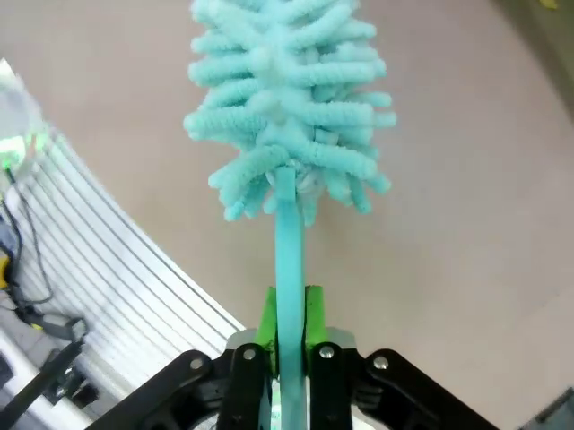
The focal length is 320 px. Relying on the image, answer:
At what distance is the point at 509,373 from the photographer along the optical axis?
1.034ft

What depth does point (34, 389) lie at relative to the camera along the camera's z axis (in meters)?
0.30

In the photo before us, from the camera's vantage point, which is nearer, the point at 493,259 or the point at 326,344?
the point at 326,344

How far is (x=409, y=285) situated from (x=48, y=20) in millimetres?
505

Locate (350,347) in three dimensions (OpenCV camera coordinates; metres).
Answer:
(0.023, 0.045, 0.108)

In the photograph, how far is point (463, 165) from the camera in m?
0.26

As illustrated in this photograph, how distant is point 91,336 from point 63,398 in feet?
0.54

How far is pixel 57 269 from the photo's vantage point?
50.4 centimetres

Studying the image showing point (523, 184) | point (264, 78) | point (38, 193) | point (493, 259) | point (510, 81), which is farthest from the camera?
point (38, 193)

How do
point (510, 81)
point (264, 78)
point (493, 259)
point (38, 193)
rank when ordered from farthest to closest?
point (38, 193), point (493, 259), point (510, 81), point (264, 78)

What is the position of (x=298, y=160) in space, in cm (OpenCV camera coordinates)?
(0.4, -1.9, 10.0)

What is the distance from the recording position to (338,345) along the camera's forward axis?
105 millimetres

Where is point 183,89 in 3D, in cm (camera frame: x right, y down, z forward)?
(-9.4, -12.0, 26.8)

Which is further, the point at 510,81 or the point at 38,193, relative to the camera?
the point at 38,193

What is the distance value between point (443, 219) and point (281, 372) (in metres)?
0.23

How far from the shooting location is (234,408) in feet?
0.25

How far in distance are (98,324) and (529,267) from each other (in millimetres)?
683

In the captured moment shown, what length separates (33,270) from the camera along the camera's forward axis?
51.2 centimetres

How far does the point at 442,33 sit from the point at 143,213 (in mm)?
332

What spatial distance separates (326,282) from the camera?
0.30 metres

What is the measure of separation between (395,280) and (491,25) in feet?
0.88

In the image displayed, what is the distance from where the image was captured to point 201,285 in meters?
0.32

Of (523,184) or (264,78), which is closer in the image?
(264,78)
